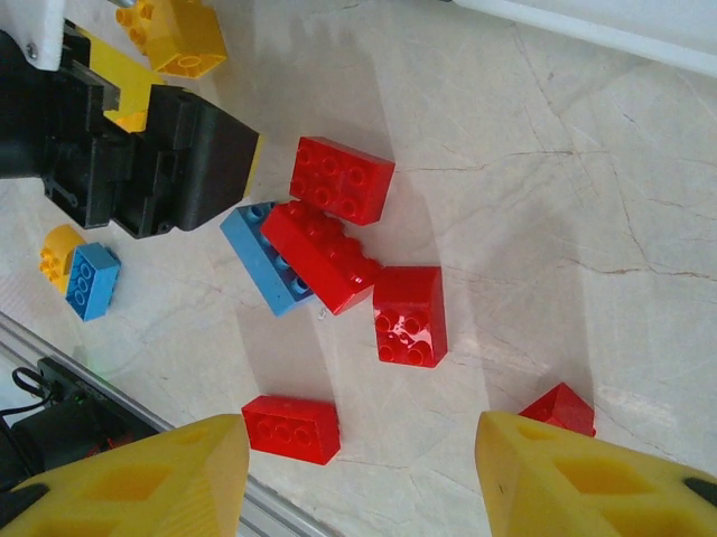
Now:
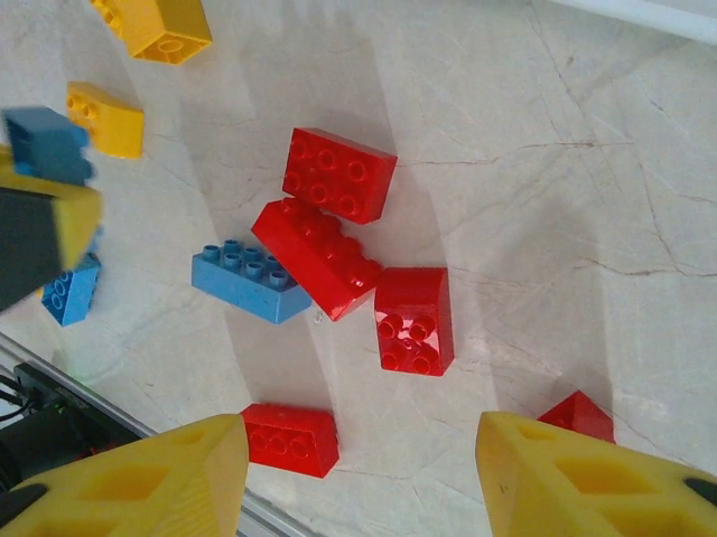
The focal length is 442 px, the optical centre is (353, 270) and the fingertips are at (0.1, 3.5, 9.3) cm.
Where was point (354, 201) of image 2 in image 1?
[354, 204]
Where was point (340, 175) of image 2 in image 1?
[341, 179]
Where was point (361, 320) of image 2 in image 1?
[360, 315]
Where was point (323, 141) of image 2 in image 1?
[326, 149]
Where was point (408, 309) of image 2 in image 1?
[404, 305]
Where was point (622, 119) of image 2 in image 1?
[597, 129]
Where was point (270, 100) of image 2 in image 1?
[280, 111]
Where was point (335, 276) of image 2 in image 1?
[337, 274]
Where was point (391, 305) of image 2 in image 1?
[388, 302]
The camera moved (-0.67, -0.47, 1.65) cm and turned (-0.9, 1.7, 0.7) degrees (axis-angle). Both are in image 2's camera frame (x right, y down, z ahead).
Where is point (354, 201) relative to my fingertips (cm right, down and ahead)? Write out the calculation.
In image 1: (354, 204)
Lens distortion: small
With the camera's turn undone = (354, 204) rotated by (0.9, -1.7, -0.7) degrees = (340, 197)
Parallax in x = 340 - 354 = -14 px
Pixels from centre = 340 - 353 = -13 px
Depth = (focal length * move right - pixels from centre * move ahead) / parallax = (442 * (-0.67) - (-13) * 1.65) / (-14) = (-296.14 - (-21.45)) / (-14) = -274.69 / (-14) = 19.6 cm
Right of the camera = (x - centre x) * depth / focal length = (354 - 353) * 19.6 / 442 = 0.0 cm
Down from the camera = (y - centre y) * depth / focal length = (201 - 270) * 19.6 / 442 = -3.1 cm
From the fingertips = (right, down, depth) - fingertips = (0.0, -3.1, 19.6) - (0.1, 3.5, 9.3) = (-0.1, -6.6, 10.3) cm
If I closed now, would that point be between the fingertips? no
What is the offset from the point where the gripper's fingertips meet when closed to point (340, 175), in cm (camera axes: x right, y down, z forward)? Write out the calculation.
In image 1: (341, 179)
Lens distortion: small
With the camera's turn undone = (341, 179) rotated by (0.9, -1.7, -0.7) degrees = (327, 172)
Parallax in x = 327 - 340 = -13 px
Pixels from centre = 327 - 353 = -26 px
Depth = (focal length * move right - pixels from centre * move ahead) / parallax = (442 * (-0.67) - (-26) * 1.65) / (-13) = (-296.14 - (-42.9)) / (-13) = -253.24 / (-13) = 19.5 cm
Right of the camera = (x - centre x) * depth / focal length = (340 - 353) * 19.5 / 442 = -0.6 cm
Down from the camera = (y - centre y) * depth / focal length = (175 - 270) * 19.5 / 442 = -4.2 cm
From the fingertips = (right, down, depth) - fingertips = (-0.6, -4.2, 19.5) - (0.1, 3.5, 9.3) = (-0.7, -7.7, 10.2) cm
If I closed now, would that point be between the fingertips? no
